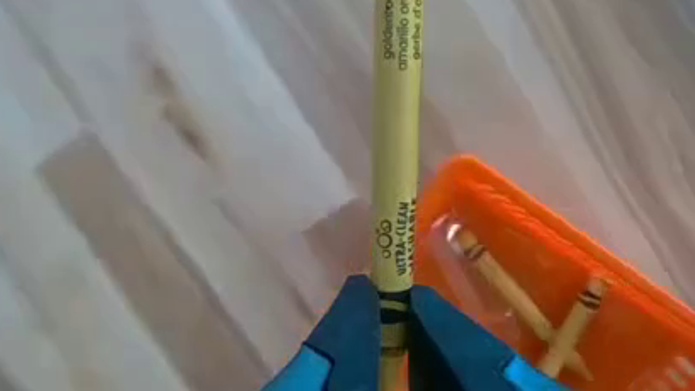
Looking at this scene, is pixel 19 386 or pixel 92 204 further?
pixel 19 386

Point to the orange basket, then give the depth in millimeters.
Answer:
[649,366], 248 millimeters

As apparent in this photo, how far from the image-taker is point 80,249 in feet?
0.93

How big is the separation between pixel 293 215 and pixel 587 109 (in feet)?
0.46

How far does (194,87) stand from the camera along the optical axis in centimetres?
26.3

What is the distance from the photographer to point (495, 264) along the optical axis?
0.822 feet

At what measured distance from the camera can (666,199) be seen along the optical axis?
9.47 inches

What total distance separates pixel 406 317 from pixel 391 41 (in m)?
0.05

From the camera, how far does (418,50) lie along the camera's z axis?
0.10 metres

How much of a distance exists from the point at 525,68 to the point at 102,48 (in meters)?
0.20

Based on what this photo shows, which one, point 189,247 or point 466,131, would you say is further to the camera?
point 189,247

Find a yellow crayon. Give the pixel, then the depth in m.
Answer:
[396,92], 0.094 m

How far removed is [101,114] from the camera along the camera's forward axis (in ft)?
0.89

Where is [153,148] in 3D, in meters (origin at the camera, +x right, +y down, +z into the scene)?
(-0.094, -0.023, 0.270)

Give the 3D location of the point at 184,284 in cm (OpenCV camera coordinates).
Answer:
(-8.3, 4.5, 28.0)

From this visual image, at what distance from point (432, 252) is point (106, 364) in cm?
18.4

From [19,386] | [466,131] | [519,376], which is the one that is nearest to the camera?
[519,376]

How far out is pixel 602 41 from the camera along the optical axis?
0.770ft

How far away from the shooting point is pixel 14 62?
0.27 m
